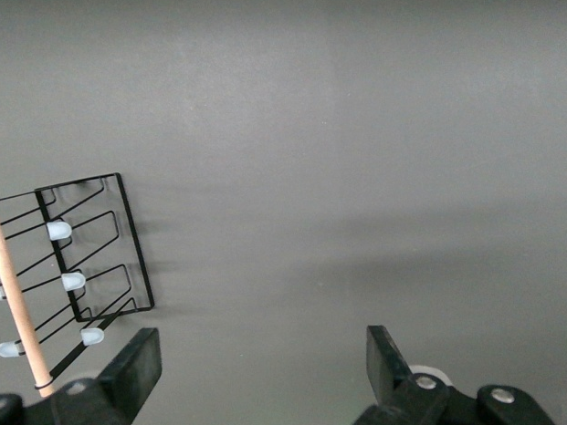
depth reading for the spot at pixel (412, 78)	0.500 m
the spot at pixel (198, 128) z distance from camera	0.520 m
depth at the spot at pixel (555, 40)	0.486 m
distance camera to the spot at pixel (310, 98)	0.509 m
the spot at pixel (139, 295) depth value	0.575 m
